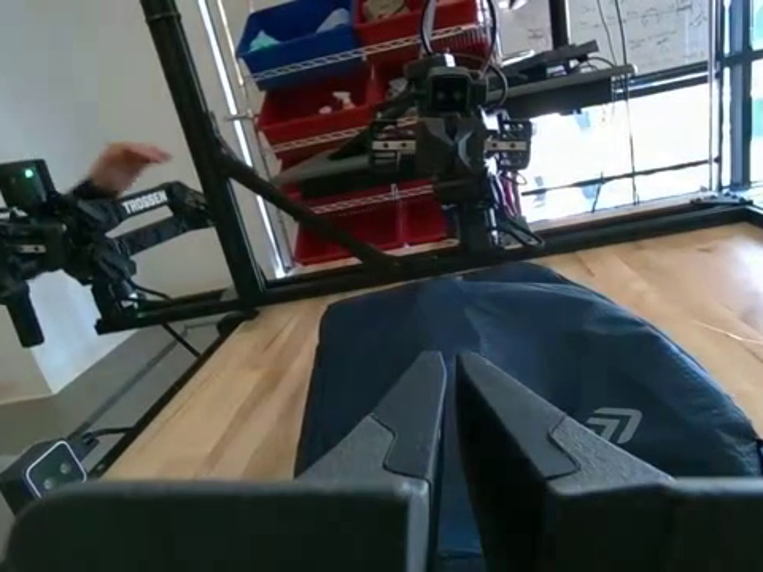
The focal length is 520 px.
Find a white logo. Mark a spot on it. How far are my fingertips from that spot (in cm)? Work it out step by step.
Where the fingertips would meet: pixel (454, 376), depth ≈ 10.9 cm
White logo: pixel (611, 418), depth ≈ 24.3 cm
Ahead = object depth - fingertip depth = 24.3 - 10.9 = 13.4 cm
Right of the fingertips ≈ 8.7 cm
Down from the fingertips ≈ 4.3 cm
Total distance = √(ahead² + right² + down²) = √(13.4² + 8.7² + 4.3²) = 16.5 cm
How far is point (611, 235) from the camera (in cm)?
71.8
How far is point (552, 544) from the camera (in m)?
0.057
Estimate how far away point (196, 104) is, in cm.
69.9
